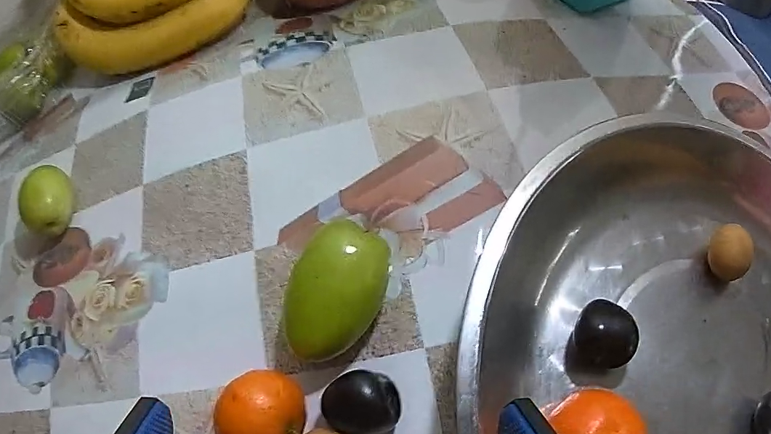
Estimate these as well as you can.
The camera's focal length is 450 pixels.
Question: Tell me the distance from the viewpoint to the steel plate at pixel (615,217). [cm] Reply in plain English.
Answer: The steel plate at pixel (615,217) appears at a camera distance of 17.2 centimetres.

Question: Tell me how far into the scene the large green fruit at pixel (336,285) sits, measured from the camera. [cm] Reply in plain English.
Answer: The large green fruit at pixel (336,285) has a depth from the camera of 15.9 centimetres.

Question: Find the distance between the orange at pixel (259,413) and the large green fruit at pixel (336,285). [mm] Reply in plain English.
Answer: The actual distance between the orange at pixel (259,413) and the large green fruit at pixel (336,285) is close to 53 millimetres.

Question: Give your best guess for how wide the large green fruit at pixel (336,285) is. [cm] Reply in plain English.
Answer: Side to side, the width of the large green fruit at pixel (336,285) is about 3.5 centimetres.

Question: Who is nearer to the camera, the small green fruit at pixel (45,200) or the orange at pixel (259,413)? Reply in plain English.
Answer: Weighing the small green fruit at pixel (45,200) against the orange at pixel (259,413) for camera distance, the nearer is the orange.

